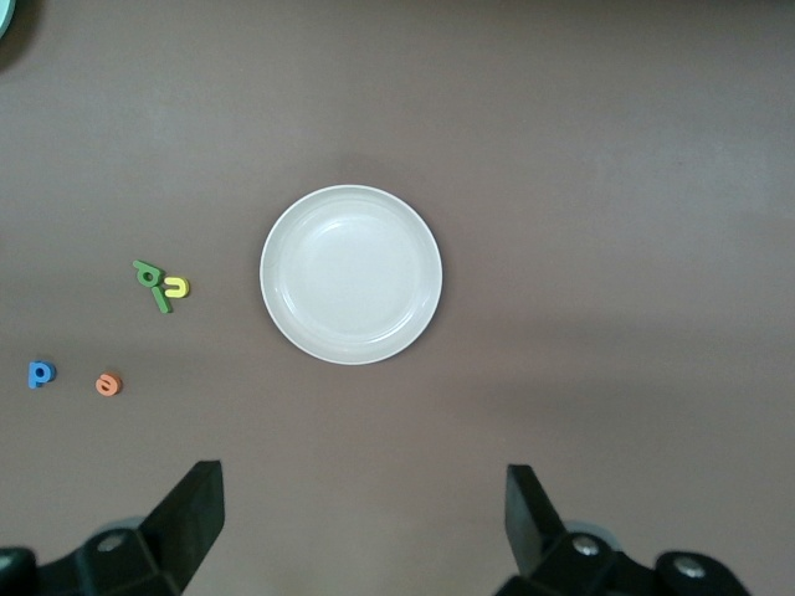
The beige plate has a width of 19.9cm.
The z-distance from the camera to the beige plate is 54.6cm.
